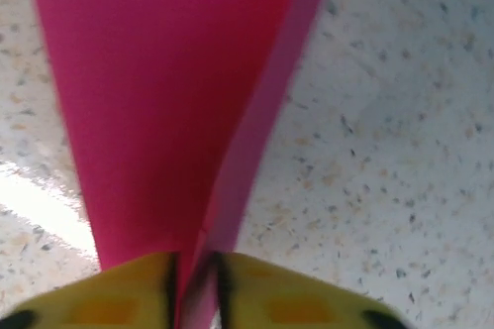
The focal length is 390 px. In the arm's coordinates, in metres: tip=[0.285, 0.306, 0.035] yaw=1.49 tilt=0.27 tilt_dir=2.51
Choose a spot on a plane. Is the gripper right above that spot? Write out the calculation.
Plane: pixel (170, 63)
Where the gripper would land: (187, 231)
Offset right in the picture ~ -0.004 m
Offset up in the picture ~ 0.048 m
Picture right, in the arm's axes = (cos(yaw), sin(yaw)) = (cos(1.49), sin(1.49)) = (0.081, 0.997)
Picture up, in the arm's axes = (-sin(yaw), cos(yaw)) = (-0.997, 0.081)
Move = offset right * picture right + offset up * picture up = -0.004 * (0.081, 0.997) + 0.048 * (-0.997, 0.081) = (-0.048, 0.000) m
Target = tip + move = (0.285, 0.306) + (-0.048, 0.000) = (0.237, 0.306) m
Length of the move = sqrt((-0.048)**2 + 0.000**2) = 0.048 m
Lined up (within 0.02 m)? 0.048 >= 0.02, so no
